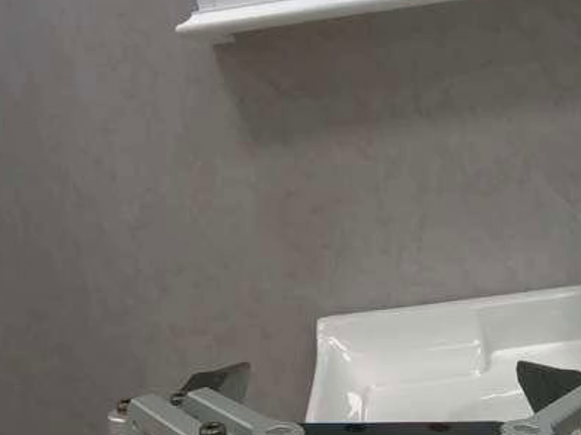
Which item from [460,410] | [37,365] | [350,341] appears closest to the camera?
[460,410]

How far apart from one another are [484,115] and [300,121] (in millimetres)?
225

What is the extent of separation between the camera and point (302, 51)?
0.697 meters

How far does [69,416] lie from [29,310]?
0.170 meters

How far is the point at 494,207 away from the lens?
0.709 m

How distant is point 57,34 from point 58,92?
0.069m

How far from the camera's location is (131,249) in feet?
2.580

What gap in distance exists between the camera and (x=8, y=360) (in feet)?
2.791

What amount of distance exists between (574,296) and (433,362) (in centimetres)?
20.4

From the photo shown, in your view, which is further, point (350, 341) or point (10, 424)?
point (10, 424)

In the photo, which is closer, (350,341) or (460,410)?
(460,410)

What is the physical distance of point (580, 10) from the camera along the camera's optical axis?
0.643m

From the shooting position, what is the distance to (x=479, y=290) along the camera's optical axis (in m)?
0.736

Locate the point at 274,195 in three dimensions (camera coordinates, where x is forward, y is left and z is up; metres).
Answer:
(0.743, 0.019, 0.027)

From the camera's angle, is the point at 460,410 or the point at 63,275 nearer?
the point at 460,410

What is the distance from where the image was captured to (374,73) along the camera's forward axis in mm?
691

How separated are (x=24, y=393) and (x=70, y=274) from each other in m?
0.207

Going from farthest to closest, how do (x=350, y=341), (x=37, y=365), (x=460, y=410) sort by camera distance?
(x=37, y=365), (x=350, y=341), (x=460, y=410)

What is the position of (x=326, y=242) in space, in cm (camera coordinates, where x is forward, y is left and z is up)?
(74.9, -4.9, -3.3)

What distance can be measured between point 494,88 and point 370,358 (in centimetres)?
37.0

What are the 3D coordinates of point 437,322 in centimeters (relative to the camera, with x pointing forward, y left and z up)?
(72.5, -19.1, -13.7)

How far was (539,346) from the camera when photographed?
0.709 meters

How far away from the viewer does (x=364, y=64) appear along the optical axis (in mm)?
690
